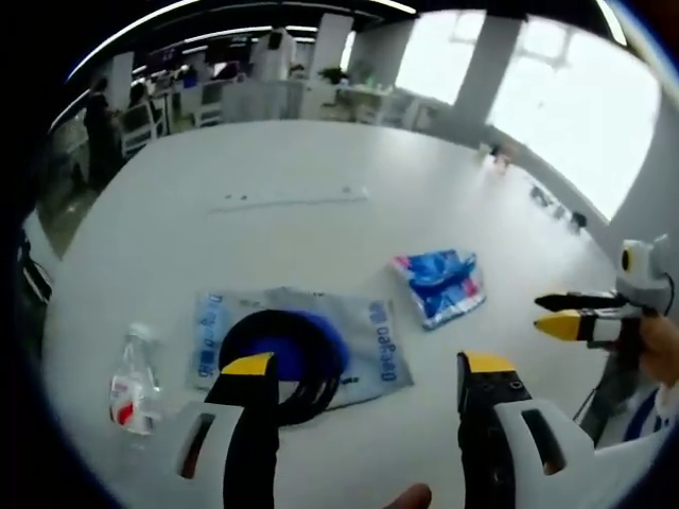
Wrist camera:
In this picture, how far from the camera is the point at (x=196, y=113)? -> 153.3 cm
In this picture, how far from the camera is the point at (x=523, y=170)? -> 129.3 cm
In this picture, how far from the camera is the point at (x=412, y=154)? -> 68.6 cm
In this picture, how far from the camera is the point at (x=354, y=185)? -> 45.1 cm
